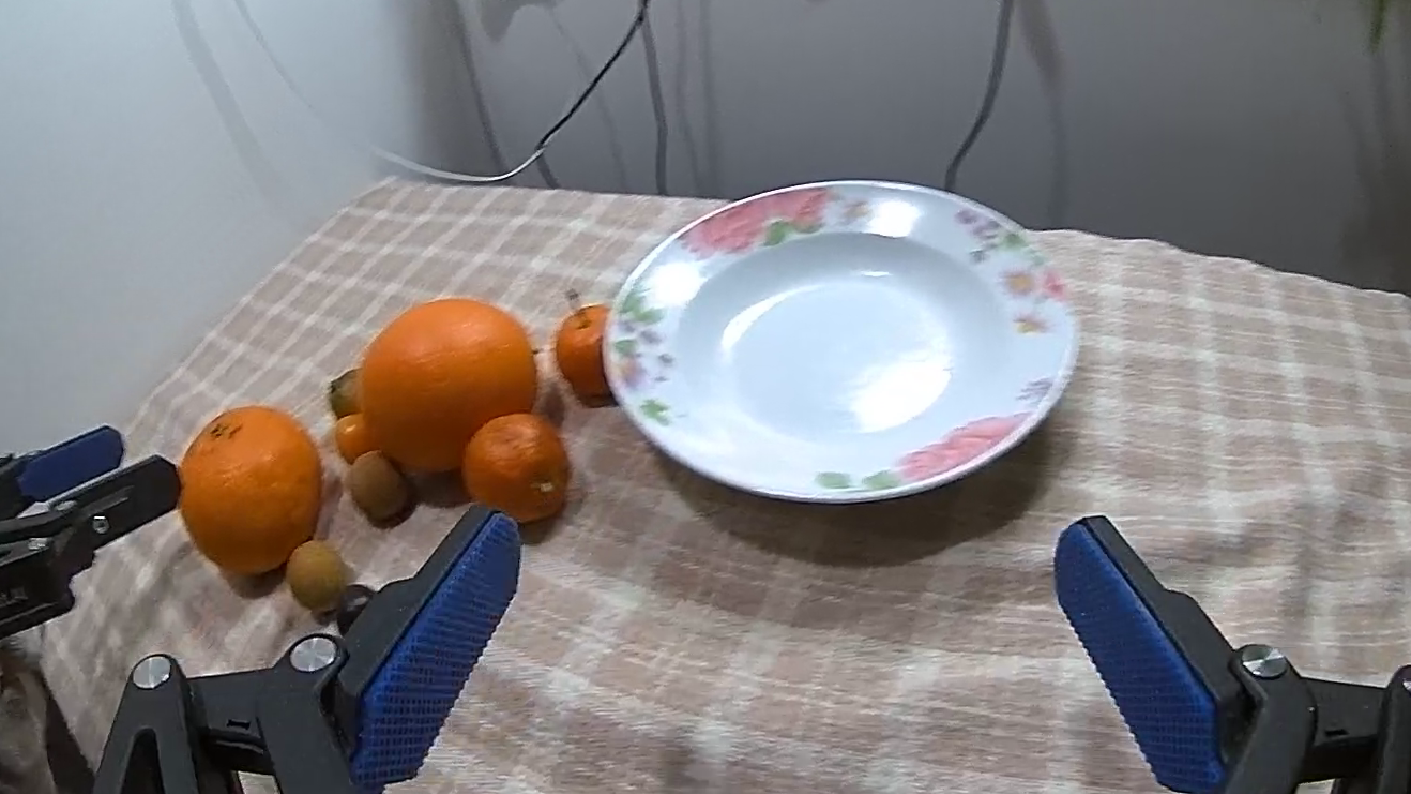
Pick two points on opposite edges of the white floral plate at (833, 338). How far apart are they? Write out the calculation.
True span ≈ 17.0 cm
Edge pixels: (611, 372), (1072, 312)
Span in pixels = √((1072 − 611)² + (372 − 312)²) = 465 px
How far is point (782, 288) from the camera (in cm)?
29.3
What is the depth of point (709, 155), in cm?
55.1
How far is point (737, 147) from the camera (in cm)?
53.7
